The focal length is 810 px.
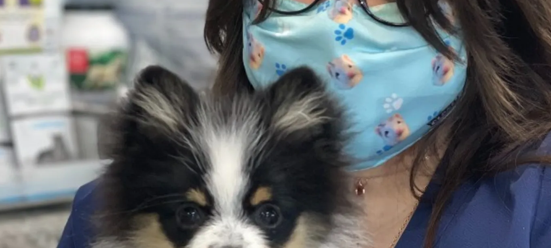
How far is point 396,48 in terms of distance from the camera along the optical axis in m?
1.47

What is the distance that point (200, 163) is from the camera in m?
1.22

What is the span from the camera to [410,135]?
1508 mm

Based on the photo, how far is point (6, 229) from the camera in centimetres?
221

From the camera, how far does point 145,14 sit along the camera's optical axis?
3139mm

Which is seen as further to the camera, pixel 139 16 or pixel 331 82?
pixel 139 16

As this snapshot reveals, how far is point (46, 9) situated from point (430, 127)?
1596 mm

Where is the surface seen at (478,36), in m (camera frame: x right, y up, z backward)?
(0.37, 0.16, -1.47)

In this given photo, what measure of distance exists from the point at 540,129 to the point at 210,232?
0.63 meters

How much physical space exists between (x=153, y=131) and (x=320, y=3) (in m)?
0.43

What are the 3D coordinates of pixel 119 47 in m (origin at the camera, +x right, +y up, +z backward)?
(-0.56, 0.27, -2.91)

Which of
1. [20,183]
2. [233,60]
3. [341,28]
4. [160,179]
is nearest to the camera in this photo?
[160,179]

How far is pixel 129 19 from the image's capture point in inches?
123

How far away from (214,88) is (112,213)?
1.45ft

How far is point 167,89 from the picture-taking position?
51.0 inches

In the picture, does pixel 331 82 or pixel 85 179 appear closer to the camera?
pixel 331 82

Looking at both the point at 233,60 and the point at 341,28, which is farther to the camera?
the point at 233,60

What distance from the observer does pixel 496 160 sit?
4.58 feet

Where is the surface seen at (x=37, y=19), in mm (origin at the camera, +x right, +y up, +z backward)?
(-761, 335, -2610)

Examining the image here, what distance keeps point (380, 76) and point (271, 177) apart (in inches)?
13.8

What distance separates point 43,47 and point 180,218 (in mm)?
1616

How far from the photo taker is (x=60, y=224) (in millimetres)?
2312

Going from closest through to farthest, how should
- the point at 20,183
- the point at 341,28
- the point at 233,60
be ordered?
the point at 341,28, the point at 233,60, the point at 20,183
